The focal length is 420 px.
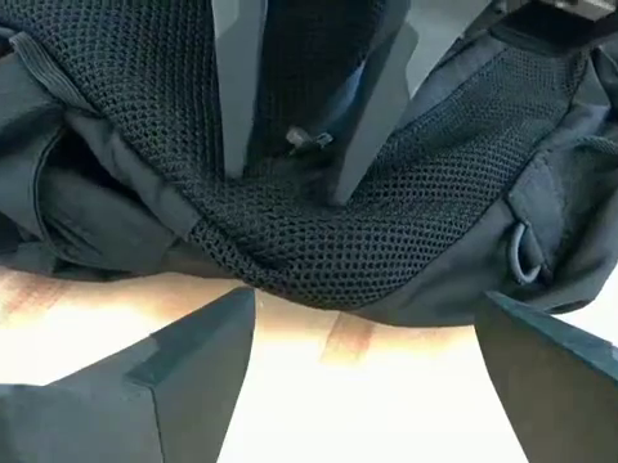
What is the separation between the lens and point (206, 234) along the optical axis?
0.417 feet

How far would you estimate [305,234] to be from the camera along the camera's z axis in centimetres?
12.8

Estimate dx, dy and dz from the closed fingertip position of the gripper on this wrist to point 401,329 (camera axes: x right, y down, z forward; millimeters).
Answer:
(24, 22, 68)

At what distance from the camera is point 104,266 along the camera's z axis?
0.16 m

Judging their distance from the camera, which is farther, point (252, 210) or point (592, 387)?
point (252, 210)

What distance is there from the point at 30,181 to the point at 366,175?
10.7cm

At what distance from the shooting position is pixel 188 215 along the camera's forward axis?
0.420 feet

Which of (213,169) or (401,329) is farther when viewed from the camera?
(401,329)

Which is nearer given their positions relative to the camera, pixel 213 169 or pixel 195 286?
pixel 213 169

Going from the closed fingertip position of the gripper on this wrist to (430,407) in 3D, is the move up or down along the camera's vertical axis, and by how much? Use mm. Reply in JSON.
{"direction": "down", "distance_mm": 48}

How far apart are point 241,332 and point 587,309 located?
0.609 ft

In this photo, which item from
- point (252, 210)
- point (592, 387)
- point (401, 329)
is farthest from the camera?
point (401, 329)

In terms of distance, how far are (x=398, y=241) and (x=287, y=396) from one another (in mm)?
71

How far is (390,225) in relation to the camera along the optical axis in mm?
137

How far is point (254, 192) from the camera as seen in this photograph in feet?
0.42

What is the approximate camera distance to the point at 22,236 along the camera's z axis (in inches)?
6.13

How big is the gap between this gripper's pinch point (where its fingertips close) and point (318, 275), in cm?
2.4

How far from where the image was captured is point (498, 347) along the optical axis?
9.0cm

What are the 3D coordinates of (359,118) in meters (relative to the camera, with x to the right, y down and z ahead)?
(0.014, -0.032, 0.117)

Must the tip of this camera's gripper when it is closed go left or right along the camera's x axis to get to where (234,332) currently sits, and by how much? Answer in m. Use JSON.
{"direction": "left", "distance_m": 0.031}

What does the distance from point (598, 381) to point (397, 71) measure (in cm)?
8.3

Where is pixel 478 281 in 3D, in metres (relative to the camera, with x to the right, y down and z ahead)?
(0.067, 0.019, 0.160)

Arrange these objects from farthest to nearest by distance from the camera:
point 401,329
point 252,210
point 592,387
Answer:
point 401,329 → point 252,210 → point 592,387

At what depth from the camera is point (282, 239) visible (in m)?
0.13

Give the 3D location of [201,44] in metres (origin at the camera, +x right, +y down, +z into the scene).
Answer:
(-0.035, -0.060, 0.136)

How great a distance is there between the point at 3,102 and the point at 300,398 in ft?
0.45

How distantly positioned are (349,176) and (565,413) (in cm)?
7.9
